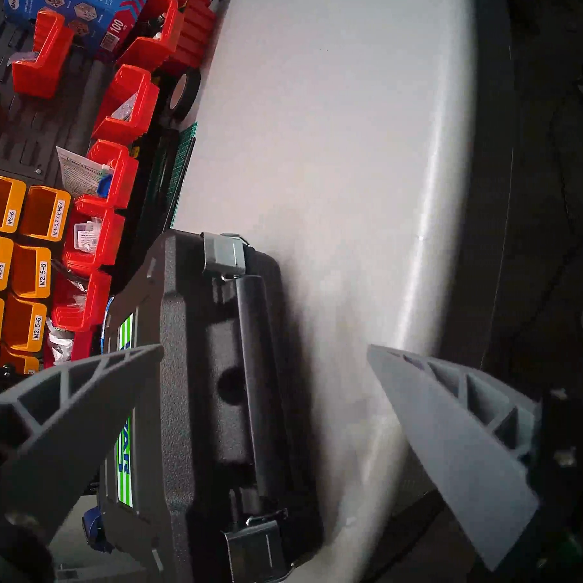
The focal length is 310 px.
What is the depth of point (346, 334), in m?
0.223
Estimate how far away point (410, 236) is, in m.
0.198
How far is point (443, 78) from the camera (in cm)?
19.5
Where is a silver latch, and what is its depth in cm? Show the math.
Location: (222, 250)
Edge pixels: (204, 254), (244, 257)
Apparent size = √((244 − 204)² + (257 − 254)²) = 40 px
True size ≈ 3.1 cm
Depth = focal length × true size / apparent size = 310 × 3.1 / 40 = 24.0 cm
